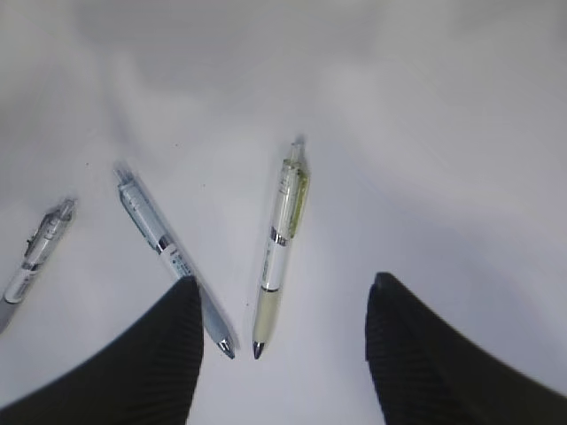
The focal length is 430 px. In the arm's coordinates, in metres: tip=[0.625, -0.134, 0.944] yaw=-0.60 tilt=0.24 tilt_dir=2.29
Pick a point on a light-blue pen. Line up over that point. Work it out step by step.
Light-blue pen: at (138, 207)
Where the gripper would land: (332, 152)
Gap right in the picture ≈ -0.120 m
Gap up in the picture ≈ -0.041 m
Picture right, in the arm's axes = (cos(yaw), sin(yaw)) = (cos(-0.60), sin(-0.60)) = (0.825, -0.565)
Picture up, in the arm's axes = (-sin(yaw), cos(yaw)) = (0.565, 0.825)
Move = gap right × picture right + gap up × picture up = -0.120 × (0.825, -0.565) + (-0.041) × (0.565, 0.825) = (-0.122, 0.034) m
Goal = tip + move = (0.625, -0.134) + (-0.122, 0.034) = (0.503, -0.100) m
Distance to move = √((-0.122)² + 0.034²) = 0.127 m
Lined up to begin with (within 0.02 m)? 0.127 ≥ 0.02, so no
